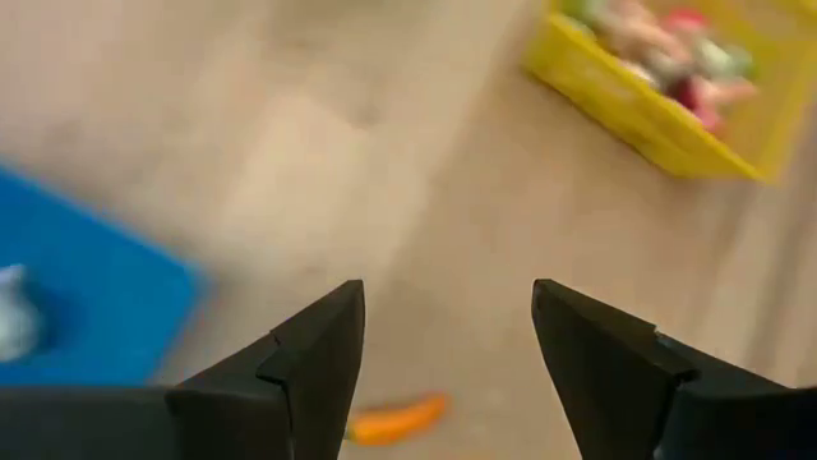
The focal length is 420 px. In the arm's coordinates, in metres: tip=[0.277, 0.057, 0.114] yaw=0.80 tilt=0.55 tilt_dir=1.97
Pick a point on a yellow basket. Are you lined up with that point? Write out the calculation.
Yellow basket: pixel (770, 26)
Going straight down, the gripper lands at: (380, 301)
Gap right in the image ≈ 0.227 m
Gap up in the image ≈ 0.164 m
Image right, in the arm's axes = (cos(yaw), sin(yaw)) = (cos(0.80), sin(0.80)) = (0.697, 0.717)
Image up, in the arm's axes = (-sin(yaw), cos(yaw)) = (-0.717, 0.697)
Move = gap right × image right + gap up × image up = 0.227 × (0.697, 0.717) + 0.164 × (-0.717, 0.697) = (0.041, 0.277) m
Goal = tip + move = (0.277, 0.057) + (0.041, 0.277) = (0.318, 0.334) m
Distance to move = √(0.041² + 0.277²) = 0.280 m
Lined up (within 0.02 m)? 0.280 ≥ 0.02, so no
